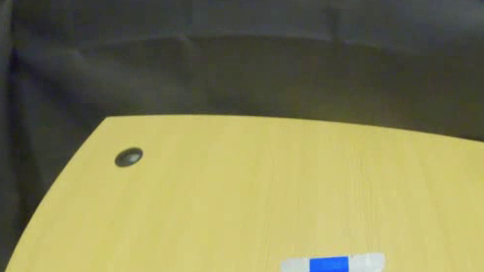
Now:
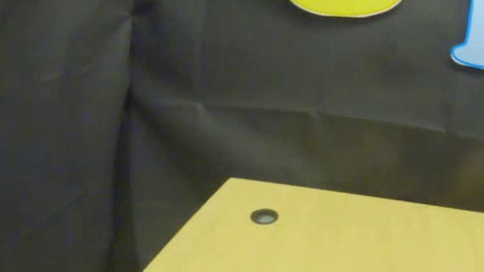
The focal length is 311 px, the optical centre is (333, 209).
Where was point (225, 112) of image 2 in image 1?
[100, 53]
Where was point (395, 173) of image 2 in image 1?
[276, 91]
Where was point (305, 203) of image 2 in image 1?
[174, 135]
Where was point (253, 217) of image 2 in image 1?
[119, 159]
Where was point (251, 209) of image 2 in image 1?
[118, 151]
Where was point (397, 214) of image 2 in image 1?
[272, 138]
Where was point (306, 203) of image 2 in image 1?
[175, 135]
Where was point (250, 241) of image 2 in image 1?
[112, 187]
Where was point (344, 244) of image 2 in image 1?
[201, 181]
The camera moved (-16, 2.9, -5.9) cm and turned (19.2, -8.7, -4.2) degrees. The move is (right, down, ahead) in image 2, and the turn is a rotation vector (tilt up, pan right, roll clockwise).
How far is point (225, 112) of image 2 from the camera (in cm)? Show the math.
In image 1: (100, 53)
Lens distortion: too large to triangulate
Depth by eye ≈ 75.5 cm
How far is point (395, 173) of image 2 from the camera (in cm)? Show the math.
In image 1: (276, 91)
Lens distortion: too large to triangulate
Depth by eye ≈ 75.2 cm
